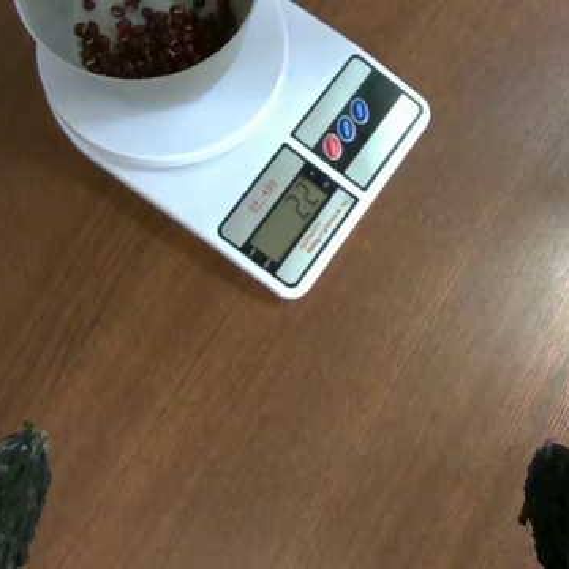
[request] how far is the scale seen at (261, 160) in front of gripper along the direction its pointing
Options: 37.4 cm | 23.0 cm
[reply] 23.0 cm
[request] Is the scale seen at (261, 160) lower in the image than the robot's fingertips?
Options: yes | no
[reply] no
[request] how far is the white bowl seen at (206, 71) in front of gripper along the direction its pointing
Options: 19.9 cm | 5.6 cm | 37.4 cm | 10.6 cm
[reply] 19.9 cm
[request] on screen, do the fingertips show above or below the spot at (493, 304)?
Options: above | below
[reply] below
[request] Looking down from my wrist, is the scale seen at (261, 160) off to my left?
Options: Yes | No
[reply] Yes
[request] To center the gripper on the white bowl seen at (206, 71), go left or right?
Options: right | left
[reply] left
